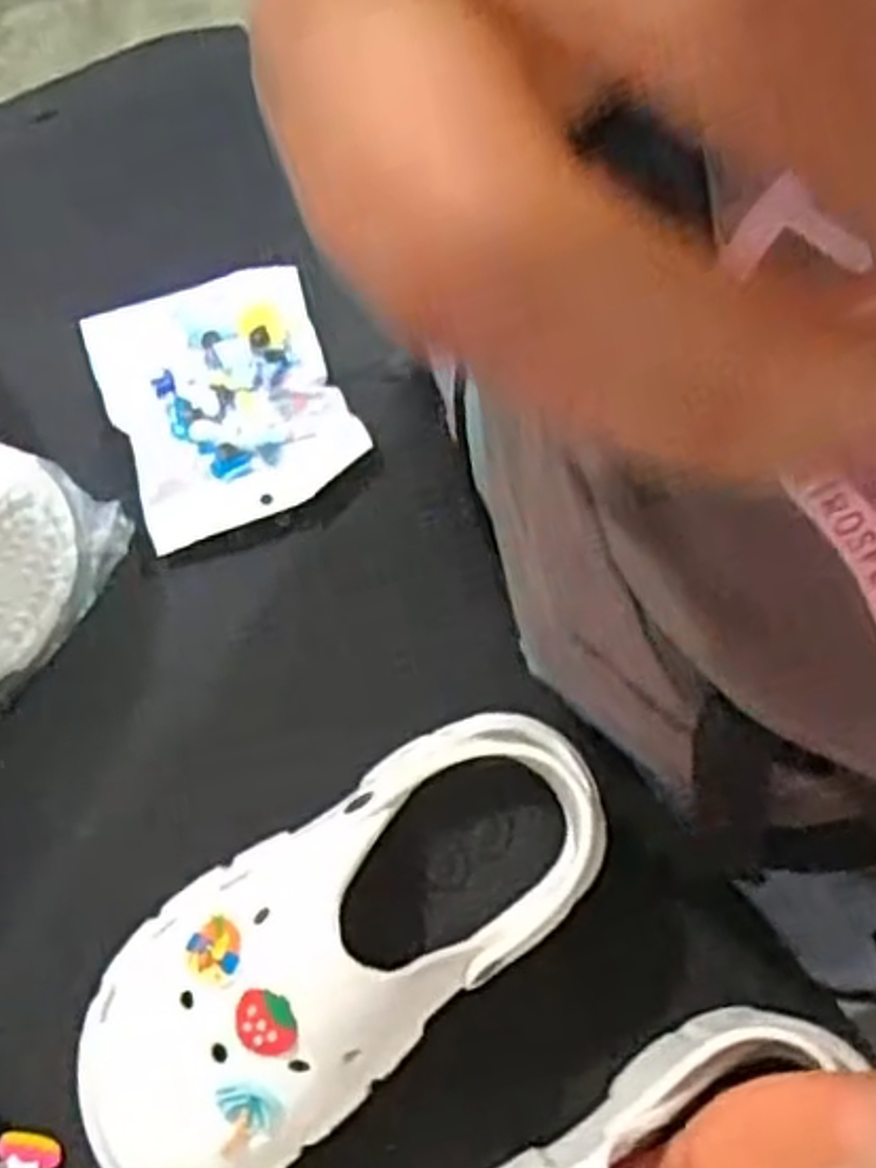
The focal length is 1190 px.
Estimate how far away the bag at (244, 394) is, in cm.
61.4
